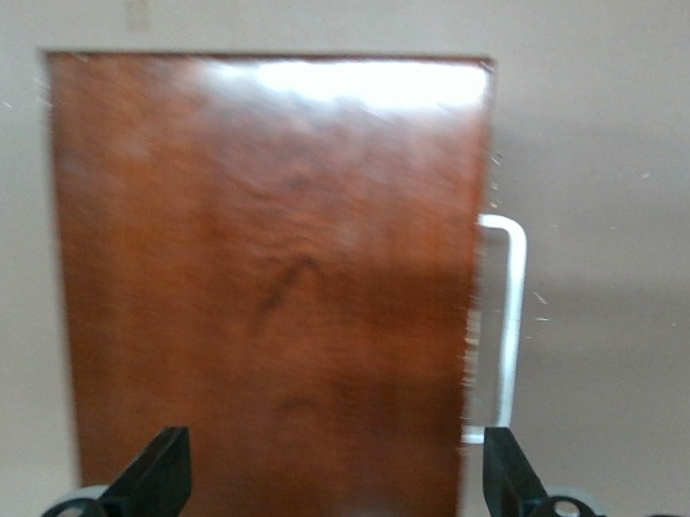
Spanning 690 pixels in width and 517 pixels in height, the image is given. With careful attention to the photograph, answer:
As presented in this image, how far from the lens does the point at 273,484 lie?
32.4 centimetres

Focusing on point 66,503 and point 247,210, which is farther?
point 247,210

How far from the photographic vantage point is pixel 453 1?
1.477ft

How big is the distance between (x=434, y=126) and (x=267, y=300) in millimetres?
140

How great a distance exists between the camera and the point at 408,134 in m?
0.27

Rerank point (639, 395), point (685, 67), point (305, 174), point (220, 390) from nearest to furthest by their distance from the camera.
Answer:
point (305, 174), point (220, 390), point (685, 67), point (639, 395)

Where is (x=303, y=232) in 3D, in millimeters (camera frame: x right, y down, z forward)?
(-24, -15, 291)

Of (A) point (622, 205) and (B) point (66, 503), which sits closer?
(B) point (66, 503)

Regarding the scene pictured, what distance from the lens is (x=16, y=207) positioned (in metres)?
0.54

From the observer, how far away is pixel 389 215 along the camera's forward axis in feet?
0.93

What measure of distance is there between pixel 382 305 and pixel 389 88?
12.3cm

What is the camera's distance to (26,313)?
0.56 metres

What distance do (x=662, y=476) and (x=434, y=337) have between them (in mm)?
396

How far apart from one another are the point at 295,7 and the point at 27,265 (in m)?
0.39

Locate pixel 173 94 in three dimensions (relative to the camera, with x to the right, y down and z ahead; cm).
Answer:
(-9.7, -9.3, 28.6)

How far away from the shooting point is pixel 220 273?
0.990 feet

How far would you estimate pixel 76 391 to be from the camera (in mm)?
331

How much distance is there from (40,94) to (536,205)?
50.8 centimetres

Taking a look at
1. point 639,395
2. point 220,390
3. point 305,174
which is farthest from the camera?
point 639,395

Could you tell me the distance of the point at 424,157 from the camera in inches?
10.81

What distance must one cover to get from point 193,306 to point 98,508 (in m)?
0.20

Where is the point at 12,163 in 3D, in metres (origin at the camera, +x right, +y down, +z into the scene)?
(-0.347, -0.099, 0.534)

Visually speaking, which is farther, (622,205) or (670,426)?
(670,426)
